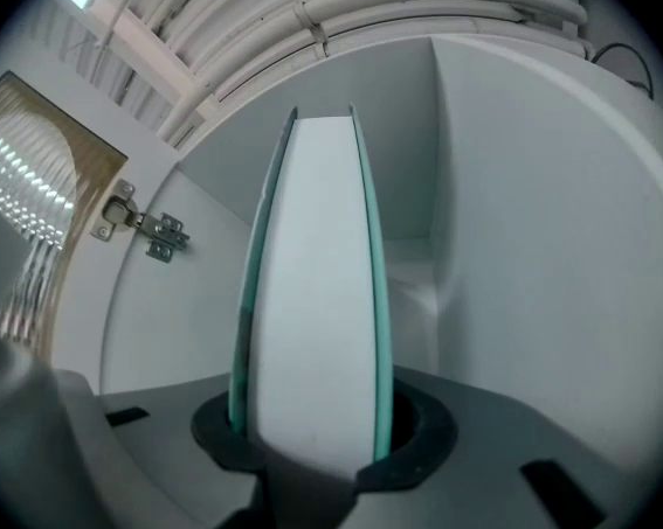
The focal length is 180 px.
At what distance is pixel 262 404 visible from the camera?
0.05m

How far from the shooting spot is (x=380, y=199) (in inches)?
6.92

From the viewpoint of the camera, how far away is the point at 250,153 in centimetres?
13.8

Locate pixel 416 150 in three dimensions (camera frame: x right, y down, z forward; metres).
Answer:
(0.067, -0.090, 0.120)

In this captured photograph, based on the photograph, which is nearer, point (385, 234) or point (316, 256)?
point (316, 256)

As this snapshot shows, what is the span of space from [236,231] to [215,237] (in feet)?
0.13

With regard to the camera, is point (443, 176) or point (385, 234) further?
point (385, 234)

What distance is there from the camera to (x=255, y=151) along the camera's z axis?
5.32 inches

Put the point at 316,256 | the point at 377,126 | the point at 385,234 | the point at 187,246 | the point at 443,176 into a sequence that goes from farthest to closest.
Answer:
the point at 385,234 → the point at 187,246 → the point at 443,176 → the point at 377,126 → the point at 316,256

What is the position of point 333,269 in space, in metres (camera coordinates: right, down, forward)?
(0.001, 0.002, 0.074)

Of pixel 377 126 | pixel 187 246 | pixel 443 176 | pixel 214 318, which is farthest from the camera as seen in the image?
pixel 214 318

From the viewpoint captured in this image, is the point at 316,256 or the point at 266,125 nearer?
the point at 316,256

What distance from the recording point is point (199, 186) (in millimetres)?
173

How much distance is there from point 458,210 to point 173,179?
0.28 metres

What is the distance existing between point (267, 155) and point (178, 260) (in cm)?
14.0

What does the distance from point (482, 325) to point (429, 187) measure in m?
0.13

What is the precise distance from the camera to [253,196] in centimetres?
19.0

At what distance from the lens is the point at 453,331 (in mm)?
143

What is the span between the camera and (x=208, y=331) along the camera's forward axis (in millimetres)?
174

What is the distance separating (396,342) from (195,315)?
9.49 inches

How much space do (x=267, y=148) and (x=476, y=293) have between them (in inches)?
7.69

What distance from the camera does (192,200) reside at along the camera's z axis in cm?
16.7

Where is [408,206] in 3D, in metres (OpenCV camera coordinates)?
(0.083, -0.063, 0.179)
